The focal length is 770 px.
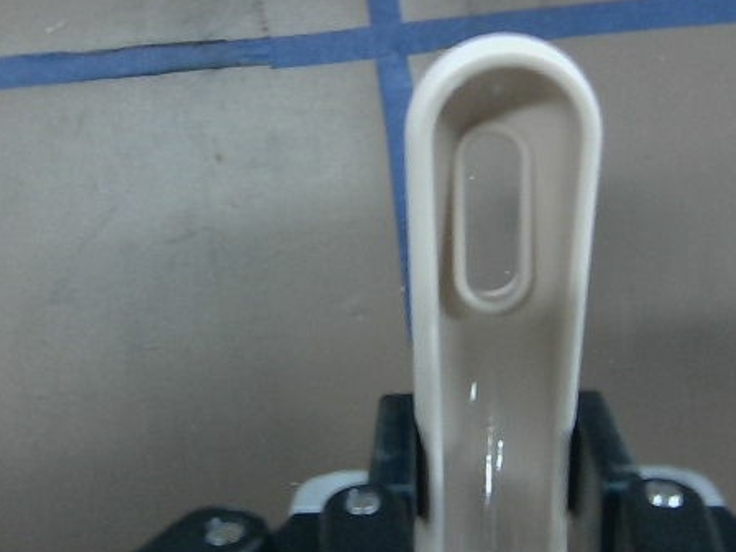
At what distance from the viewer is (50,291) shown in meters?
0.25

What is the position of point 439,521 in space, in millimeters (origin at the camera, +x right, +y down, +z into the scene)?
(14, 48, 151)

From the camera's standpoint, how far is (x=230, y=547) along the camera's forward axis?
0.10 m

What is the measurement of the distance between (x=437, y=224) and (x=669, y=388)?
13.8 centimetres

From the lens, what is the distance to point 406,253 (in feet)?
0.78

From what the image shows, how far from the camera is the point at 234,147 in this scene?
0.24 metres

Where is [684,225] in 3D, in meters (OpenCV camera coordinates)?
(0.098, -0.015, 0.230)

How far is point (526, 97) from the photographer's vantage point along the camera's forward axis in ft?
0.43

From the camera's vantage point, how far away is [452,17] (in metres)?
0.23

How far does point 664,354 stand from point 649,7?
0.353 ft

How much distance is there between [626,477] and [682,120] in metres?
0.15

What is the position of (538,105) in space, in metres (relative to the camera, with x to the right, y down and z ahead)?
(0.030, -0.030, 0.131)

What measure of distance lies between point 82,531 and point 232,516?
6.84 inches

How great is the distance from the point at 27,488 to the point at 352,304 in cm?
12.1

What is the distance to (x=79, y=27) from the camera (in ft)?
0.81

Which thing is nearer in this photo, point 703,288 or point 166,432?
point 703,288

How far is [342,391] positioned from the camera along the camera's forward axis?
246 millimetres

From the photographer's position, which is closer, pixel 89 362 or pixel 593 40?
pixel 593 40

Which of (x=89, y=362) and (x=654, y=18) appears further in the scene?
(x=89, y=362)

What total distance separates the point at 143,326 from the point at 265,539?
0.15 m

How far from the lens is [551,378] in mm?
148
